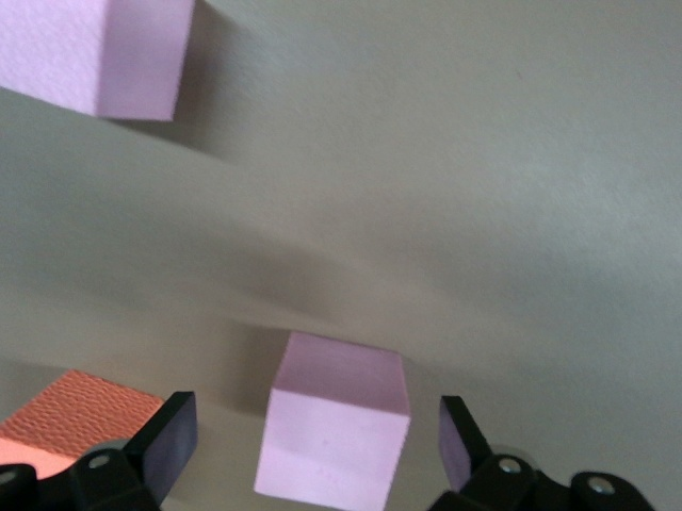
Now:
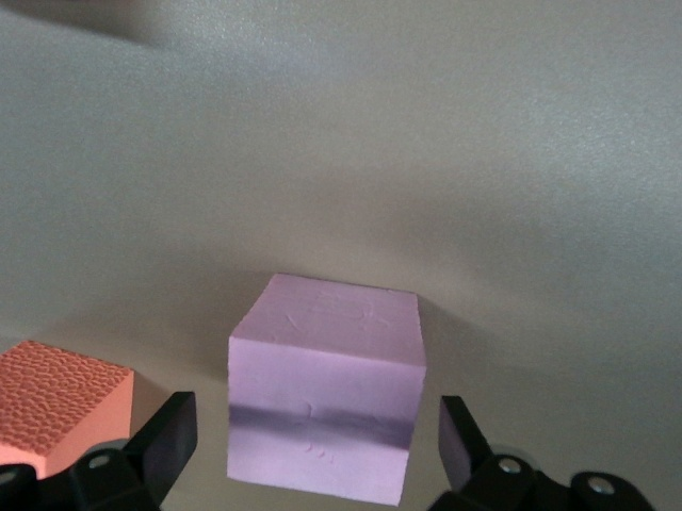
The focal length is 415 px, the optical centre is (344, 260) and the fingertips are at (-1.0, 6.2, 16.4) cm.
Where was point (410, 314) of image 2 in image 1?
[397, 372]
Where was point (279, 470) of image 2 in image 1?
[295, 486]
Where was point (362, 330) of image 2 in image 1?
[363, 385]
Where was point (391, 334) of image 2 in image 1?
[384, 390]
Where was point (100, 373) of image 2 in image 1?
[137, 401]
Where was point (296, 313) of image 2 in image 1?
[314, 369]
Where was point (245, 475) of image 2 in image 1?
[268, 490]
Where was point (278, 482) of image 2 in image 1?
[292, 496]
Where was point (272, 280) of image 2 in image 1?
[291, 338]
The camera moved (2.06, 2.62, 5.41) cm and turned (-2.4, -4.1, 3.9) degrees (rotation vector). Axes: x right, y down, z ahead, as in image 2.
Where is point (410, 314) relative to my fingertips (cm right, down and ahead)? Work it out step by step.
Same point in image 1: (397, 372)
Lens distortion: small
With the camera's turn undone = (397, 372) rotated by (2.4, 4.1, -3.9) degrees = (434, 350)
Shift in y = 350 - 314 = 36 px
Pixels from centre = 350 - 260 = 90 px
Depth = (focal length × move down - pixels from centre × move ahead) / shift = (415 × 2.62 - 90 × 5.41) / 36 = (1087.3 - 486.9) / 36 = 600.4 / 36 = 16.7 cm
Right of the camera = (x - centre x) × depth / focal length = (410 - 344) × 16.7 / 415 = 2.7 cm
Down from the camera = (y - centre y) × depth / focal length = (314 - 260) × 16.7 / 415 = 2.2 cm
Offset = (right, down, depth) - fingertips = (2.7, 2.2, 16.7) - (-1.0, 6.2, 16.4) = (3.7, -4.0, 0.3) cm
Between the fingers? no
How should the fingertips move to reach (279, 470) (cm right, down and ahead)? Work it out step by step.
Same point in image 1: (295, 486)
Lens distortion: small
With the camera's turn undone = (295, 486) rotated by (2.4, 4.1, -3.9) degrees = (340, 465)
Shift in x = 340 - 279 = 61 px
Pixels from centre = 340 - 344 = -4 px
Depth = (focal length × move right - pixels from centre × move ahead) / shift = (415 × 2.06 - (-4) × 5.41) / 61 = (854.9 - (-21.64)) / 61 = 876.54 / 61 = 14.4 cm
Right of the camera = (x - centre x) × depth / focal length = (279 - 344) × 14.4 / 415 = -2.3 cm
Down from the camera = (y - centre y) × depth / focal length = (470 - 260) × 14.4 / 415 = 7.3 cm
Offset = (right, down, depth) - fingertips = (-2.3, 7.3, 14.4) - (-1.0, 6.2, 16.4) = (-1.3, 1.1, -2.0) cm
Between the fingers? yes
